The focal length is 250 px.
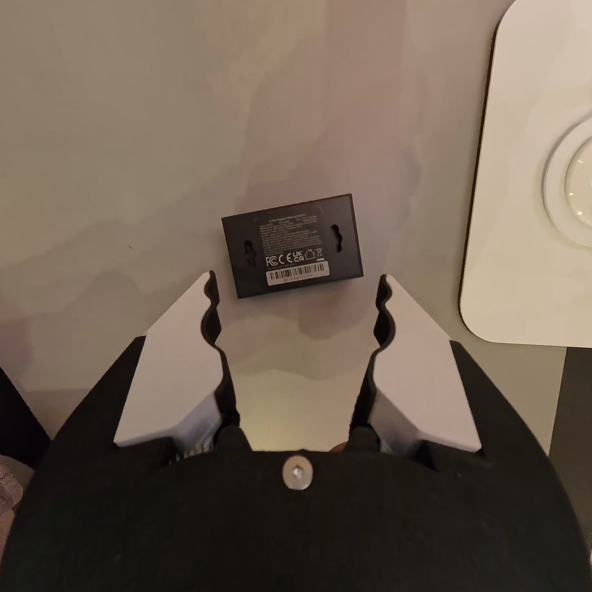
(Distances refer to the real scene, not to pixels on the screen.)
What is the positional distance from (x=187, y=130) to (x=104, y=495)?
0.664 feet

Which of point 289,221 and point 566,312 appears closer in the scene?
point 289,221

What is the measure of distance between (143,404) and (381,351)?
70mm

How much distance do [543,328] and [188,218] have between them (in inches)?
10.56

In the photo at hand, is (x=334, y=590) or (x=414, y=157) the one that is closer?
(x=334, y=590)

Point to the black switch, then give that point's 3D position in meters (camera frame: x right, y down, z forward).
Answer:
(291, 244), at (-0.003, -0.032, 0.161)

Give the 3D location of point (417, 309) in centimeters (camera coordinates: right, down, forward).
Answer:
(4.9, 0.5, 10.2)

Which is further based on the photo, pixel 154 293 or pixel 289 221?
pixel 154 293

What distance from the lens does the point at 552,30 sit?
161 mm

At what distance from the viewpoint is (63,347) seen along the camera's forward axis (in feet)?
0.641

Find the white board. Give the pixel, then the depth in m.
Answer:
(517,224), 0.175 m

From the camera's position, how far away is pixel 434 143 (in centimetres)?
17.4

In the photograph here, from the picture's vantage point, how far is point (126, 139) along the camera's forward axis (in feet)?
0.582

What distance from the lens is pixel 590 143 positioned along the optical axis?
0.162m

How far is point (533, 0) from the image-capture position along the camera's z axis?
0.160 metres

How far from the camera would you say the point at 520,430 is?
6.1 centimetres

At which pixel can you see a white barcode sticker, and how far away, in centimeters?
(297,273), 16.3 centimeters

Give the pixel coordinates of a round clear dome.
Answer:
[580, 192]

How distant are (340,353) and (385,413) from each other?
12.6cm

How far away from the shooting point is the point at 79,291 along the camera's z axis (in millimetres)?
190

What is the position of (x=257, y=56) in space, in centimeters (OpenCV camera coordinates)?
(-2.6, -15.9, 17.0)
